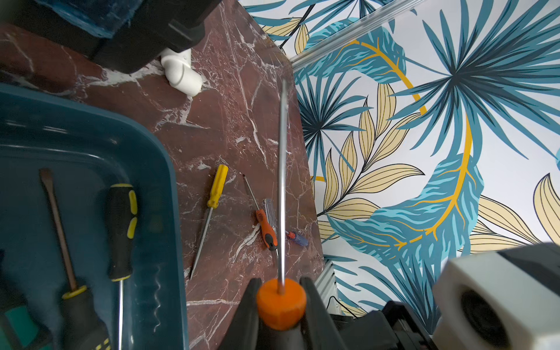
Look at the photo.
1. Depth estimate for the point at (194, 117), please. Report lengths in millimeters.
Depth: 308 millimeters.
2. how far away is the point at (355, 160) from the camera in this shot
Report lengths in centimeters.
I'd estimate 68.6 centimeters.
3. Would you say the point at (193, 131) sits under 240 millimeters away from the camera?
no
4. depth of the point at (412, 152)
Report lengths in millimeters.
That's 600 millimeters.
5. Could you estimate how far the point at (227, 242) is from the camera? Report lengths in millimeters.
Close to 321 millimeters.
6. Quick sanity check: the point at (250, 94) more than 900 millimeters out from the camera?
no
